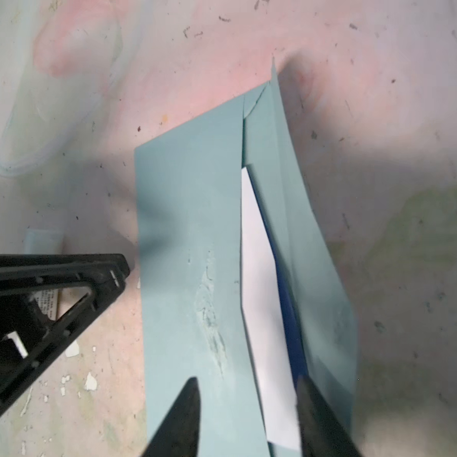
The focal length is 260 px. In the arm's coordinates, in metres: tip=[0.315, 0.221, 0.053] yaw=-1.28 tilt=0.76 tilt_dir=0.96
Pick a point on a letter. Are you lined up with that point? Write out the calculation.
Letter: pixel (259, 280)
Where the gripper would land if lowered straight down: (283, 359)
Error right in the image ≈ -0.011 m
Error up in the image ≈ 0.036 m
Image right, in the arm's axes = (cos(yaw), sin(yaw)) = (cos(-1.28), sin(-1.28)) = (0.287, -0.958)
Image up, in the arm's axes = (-sin(yaw), cos(yaw)) = (0.958, 0.287)
Move = error right × image right + error up × image up = -0.011 × (0.287, -0.958) + 0.036 × (0.958, 0.287) = (0.031, 0.021) m
Goal = tip + move = (0.315, 0.221) + (0.031, 0.021) = (0.346, 0.242) m
Length of the move = √(0.031² + 0.021²) = 0.037 m
Lined up (within 0.02 m)? 0.037 ≥ 0.02, so no
